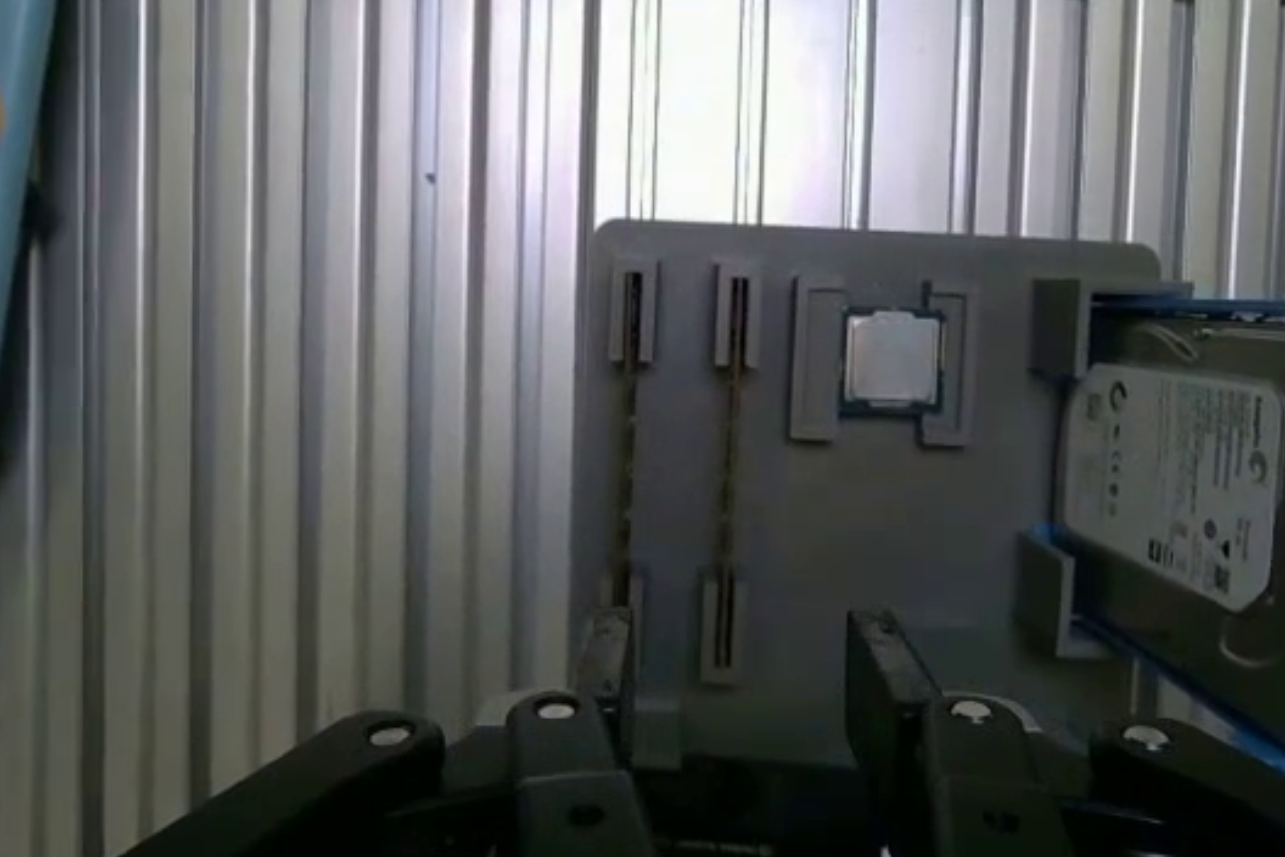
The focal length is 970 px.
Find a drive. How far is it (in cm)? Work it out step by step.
Location: (1205, 522)
Opposite edges: (1235, 718), (1266, 318)
Span in the image = sqrt((1266 - 1235)**2 + (718 - 318)**2) = 401 px
Physical span ~ 10.2 cm
Depth = focal length * physical span / span in the image = 970 * 10.2 / 401 = 24.7 cm
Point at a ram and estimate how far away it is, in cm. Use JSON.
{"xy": [726, 478], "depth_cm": 34.6}
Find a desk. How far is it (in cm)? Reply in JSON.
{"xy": [334, 230], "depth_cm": 35.0}
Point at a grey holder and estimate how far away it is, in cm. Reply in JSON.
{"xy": [867, 549], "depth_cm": 35.0}
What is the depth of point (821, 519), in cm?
34.9
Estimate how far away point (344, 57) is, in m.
0.348
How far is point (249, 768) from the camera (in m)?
0.353
